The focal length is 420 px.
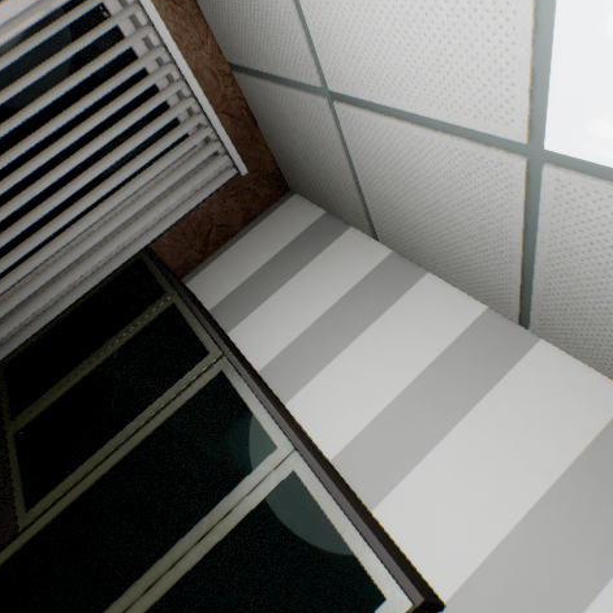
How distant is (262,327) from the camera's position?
2.55 metres

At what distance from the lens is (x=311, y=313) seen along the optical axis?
2476 mm

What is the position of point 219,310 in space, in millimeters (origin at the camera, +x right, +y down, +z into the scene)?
(-582, 23, 2765)

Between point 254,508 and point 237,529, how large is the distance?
0.26ft

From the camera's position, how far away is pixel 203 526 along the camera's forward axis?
1398 millimetres

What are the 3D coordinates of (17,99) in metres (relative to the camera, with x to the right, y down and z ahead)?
(-1.53, -1.10, 2.15)

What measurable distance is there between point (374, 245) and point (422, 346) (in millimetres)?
787

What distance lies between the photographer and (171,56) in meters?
2.20

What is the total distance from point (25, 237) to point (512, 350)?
2.80 m

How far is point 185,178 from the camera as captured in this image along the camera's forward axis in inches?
110

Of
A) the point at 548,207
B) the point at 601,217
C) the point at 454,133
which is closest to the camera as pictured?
the point at 601,217

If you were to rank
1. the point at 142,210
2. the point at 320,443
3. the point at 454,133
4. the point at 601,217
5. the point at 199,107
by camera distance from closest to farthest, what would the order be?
the point at 601,217 < the point at 454,133 < the point at 320,443 < the point at 199,107 < the point at 142,210

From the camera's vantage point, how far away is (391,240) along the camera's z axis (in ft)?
7.90

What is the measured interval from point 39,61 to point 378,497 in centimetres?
271

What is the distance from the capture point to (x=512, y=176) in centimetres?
134

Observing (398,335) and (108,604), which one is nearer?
(108,604)

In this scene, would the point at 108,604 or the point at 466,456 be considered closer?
the point at 108,604

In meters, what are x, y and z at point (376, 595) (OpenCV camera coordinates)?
(0.19, 0.77, 1.13)

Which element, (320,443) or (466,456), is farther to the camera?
(320,443)

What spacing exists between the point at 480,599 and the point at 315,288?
1.66 meters

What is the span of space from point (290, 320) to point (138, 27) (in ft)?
5.94

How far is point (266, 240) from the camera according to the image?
9.87 feet

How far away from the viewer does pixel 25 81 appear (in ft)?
6.19
